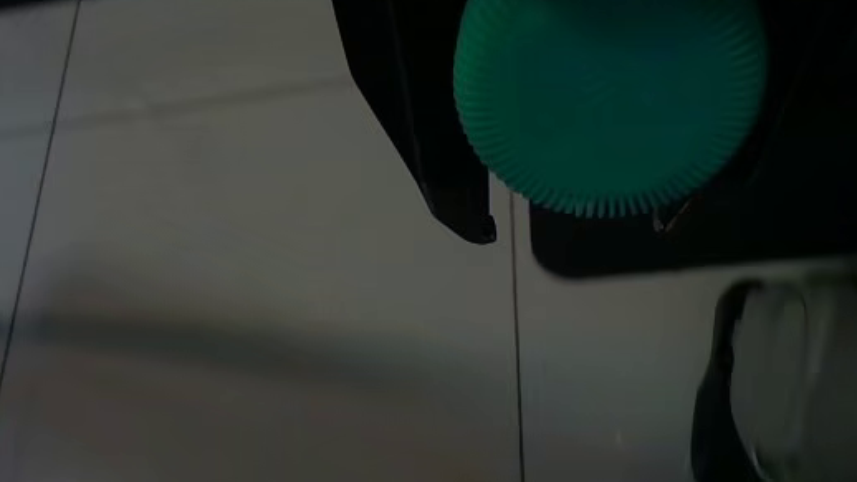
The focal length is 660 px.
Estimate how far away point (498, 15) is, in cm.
6.7
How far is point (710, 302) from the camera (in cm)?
61.4
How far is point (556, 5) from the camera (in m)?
0.07
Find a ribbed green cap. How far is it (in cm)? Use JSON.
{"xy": [611, 53], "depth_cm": 6.9}
